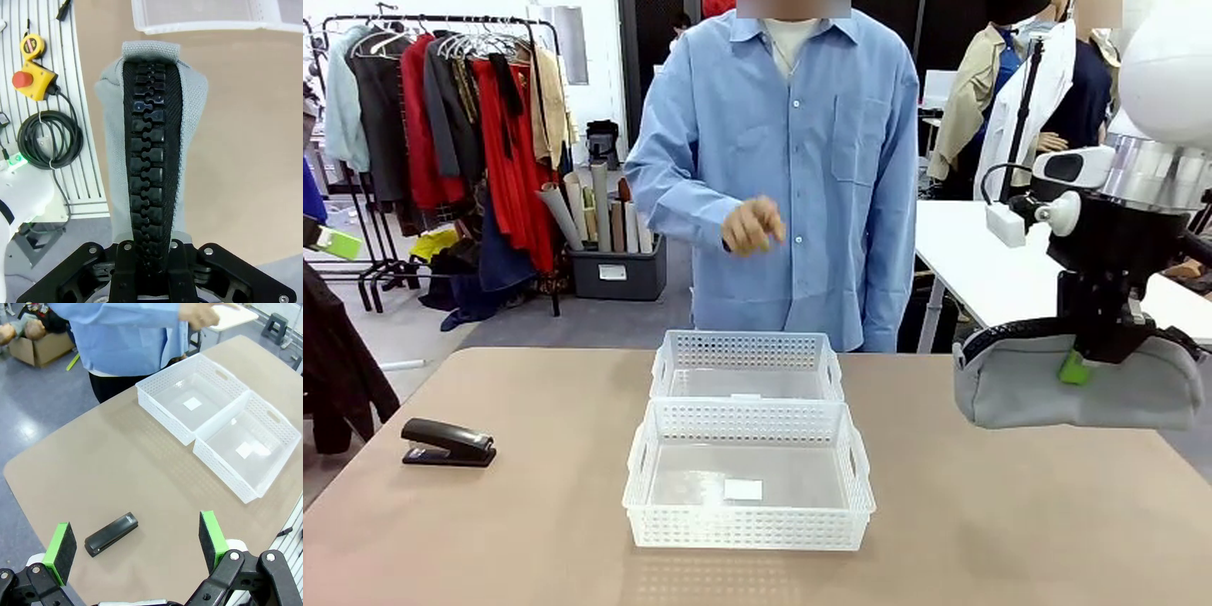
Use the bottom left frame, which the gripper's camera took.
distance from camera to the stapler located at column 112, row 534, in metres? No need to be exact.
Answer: Maybe 0.43 metres.
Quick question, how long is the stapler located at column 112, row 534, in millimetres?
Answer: My estimate is 115 millimetres.
